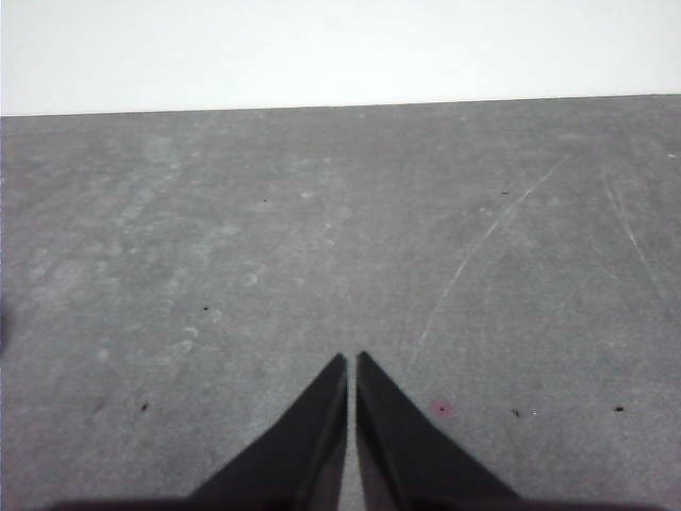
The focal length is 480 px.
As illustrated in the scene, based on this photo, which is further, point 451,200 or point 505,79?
point 505,79

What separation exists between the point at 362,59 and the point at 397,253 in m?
0.391

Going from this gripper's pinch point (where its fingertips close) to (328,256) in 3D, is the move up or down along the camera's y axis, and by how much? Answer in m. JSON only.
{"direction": "up", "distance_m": 0.028}

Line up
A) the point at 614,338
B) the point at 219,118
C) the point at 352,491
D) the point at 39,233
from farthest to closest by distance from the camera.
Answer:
1. the point at 219,118
2. the point at 39,233
3. the point at 614,338
4. the point at 352,491

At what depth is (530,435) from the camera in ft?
0.787

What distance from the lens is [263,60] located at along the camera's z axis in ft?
2.168

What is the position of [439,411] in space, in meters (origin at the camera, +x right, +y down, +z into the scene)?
(0.048, 0.083, 0.253)

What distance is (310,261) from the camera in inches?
14.74

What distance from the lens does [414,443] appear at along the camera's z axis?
0.079m

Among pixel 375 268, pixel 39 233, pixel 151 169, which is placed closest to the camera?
pixel 375 268

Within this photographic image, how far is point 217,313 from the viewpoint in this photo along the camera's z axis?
325 mm

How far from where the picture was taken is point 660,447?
23.1 cm

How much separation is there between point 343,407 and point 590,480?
0.572 feet

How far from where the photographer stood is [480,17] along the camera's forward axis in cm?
63.8

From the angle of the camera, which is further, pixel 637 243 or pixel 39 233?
pixel 39 233

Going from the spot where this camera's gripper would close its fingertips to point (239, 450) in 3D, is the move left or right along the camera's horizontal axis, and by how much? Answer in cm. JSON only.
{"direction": "left", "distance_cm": 5.5}

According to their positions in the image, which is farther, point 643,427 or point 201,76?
point 201,76

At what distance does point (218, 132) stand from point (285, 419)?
0.589 metres

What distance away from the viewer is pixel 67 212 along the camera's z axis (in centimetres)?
45.0

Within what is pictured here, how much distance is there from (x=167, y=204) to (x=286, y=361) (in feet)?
0.804

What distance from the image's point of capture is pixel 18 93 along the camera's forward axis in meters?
0.677

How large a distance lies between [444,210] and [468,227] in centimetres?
3.5

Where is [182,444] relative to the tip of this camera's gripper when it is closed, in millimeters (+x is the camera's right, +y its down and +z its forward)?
(-84, 66, 118)

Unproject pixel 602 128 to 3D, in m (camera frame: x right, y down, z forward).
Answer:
(0.312, -0.155, 0.594)

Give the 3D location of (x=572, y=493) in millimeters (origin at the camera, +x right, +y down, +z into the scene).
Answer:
(100, 107, 214)

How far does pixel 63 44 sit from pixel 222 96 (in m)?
0.215

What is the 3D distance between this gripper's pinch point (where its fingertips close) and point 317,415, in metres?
0.035
